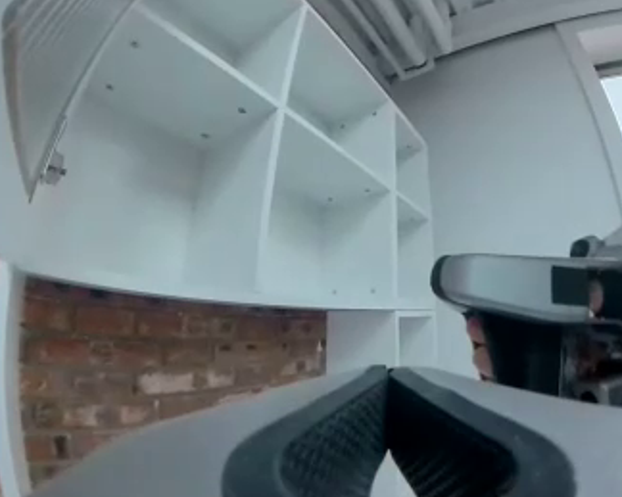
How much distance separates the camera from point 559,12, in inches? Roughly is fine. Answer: 34 in, roughly.
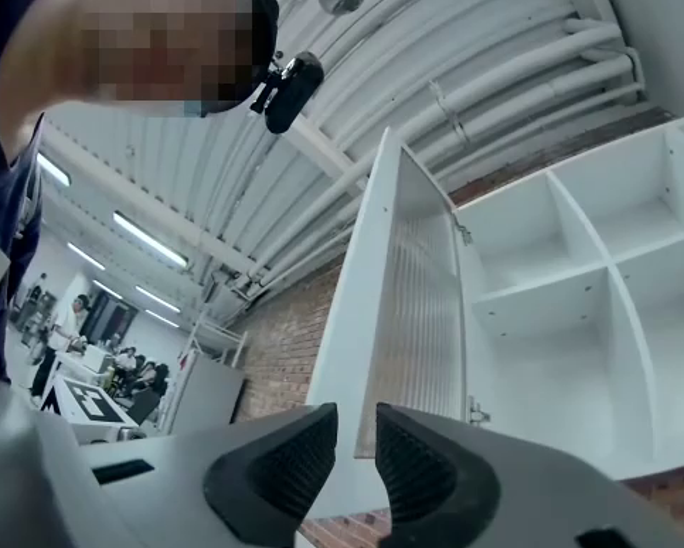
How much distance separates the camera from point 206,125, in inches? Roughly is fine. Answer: 56 in, roughly.
